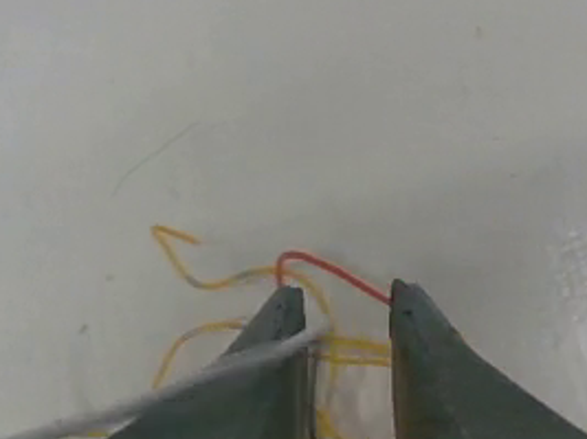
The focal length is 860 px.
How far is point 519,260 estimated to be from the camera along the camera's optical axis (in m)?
0.223

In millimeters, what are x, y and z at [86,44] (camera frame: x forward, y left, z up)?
(262, 62, 53)

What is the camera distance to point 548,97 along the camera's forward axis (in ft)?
0.741

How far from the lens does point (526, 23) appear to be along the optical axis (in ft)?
0.754

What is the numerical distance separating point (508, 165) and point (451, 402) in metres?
0.144

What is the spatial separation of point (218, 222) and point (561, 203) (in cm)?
9.4

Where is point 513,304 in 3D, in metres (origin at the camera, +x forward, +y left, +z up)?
(0.222, -0.058, -0.022)

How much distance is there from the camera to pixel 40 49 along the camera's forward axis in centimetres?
26.5

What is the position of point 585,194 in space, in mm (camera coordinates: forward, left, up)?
(220, -77, 7)

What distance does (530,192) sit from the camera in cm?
22.4

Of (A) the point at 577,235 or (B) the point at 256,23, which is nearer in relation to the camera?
(A) the point at 577,235

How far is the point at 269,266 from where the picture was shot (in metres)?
0.239

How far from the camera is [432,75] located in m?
0.234

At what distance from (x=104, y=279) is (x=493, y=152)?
11.6 centimetres

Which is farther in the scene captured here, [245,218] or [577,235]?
[245,218]

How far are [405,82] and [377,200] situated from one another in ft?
0.112

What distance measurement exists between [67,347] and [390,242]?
0.098 m

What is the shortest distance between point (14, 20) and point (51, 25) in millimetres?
13

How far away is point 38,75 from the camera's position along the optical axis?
0.265 metres

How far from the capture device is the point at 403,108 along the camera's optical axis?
235mm
